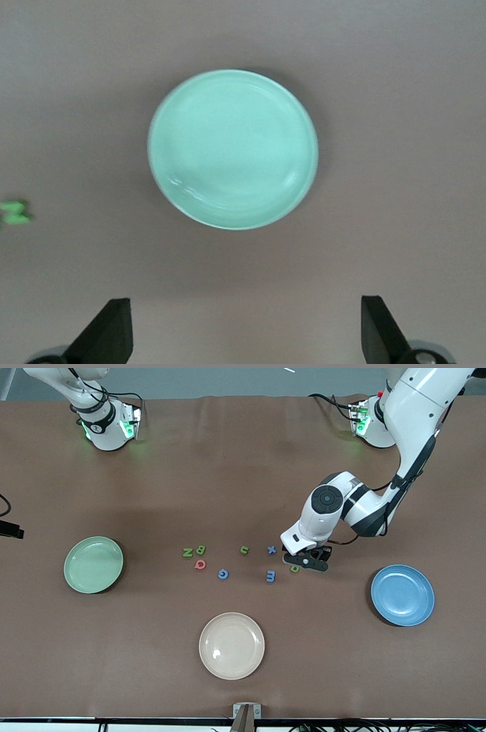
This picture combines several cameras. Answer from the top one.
Q: Between point (27, 352) and the green plate at (233, 150), which is further from where the shot was taken?
Options: the green plate at (233, 150) | point (27, 352)
A: point (27, 352)
Q: From the camera, how far is point (453, 311)?
Options: 543 mm | 87 mm | 160 mm | 294 mm
A: 543 mm
Q: Straight-line distance, point (156, 196) to the green plate at (233, 150)?
Options: 43 mm | 73 mm | 209 mm | 123 mm
A: 123 mm
